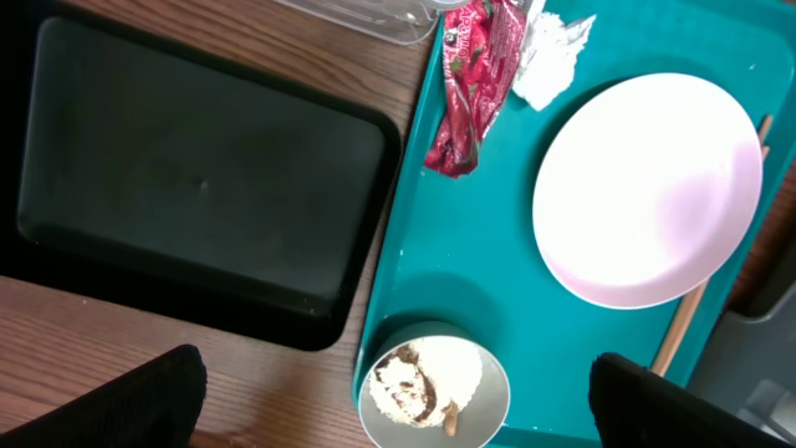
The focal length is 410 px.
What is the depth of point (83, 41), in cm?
27.4
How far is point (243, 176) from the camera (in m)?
0.307
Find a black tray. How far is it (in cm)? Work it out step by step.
Location: (197, 176)
Edges: (144, 308), (207, 53)
Size in pixels = √((207 - 144)² + (308 - 53)²) = 263 px
Real size ≈ 19.4 cm
Depth = focal length × real size / size in pixels = 410 × 19.4 / 263 = 30.2 cm
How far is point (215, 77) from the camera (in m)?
0.286
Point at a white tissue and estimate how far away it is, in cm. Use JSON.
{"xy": [554, 42], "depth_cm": 26.5}
